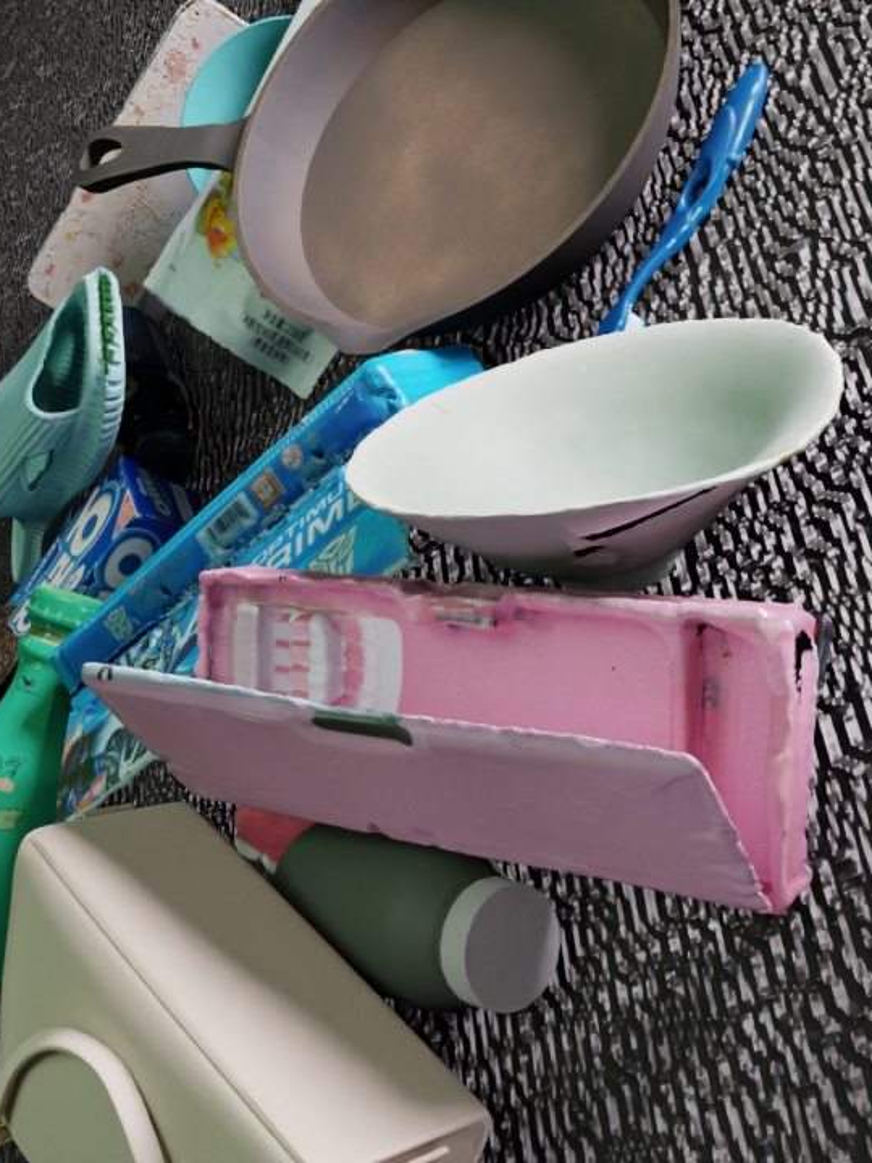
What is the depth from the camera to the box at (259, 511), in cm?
66.7
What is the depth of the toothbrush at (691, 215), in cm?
59.7
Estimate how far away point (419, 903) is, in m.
0.503
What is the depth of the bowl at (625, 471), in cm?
52.6
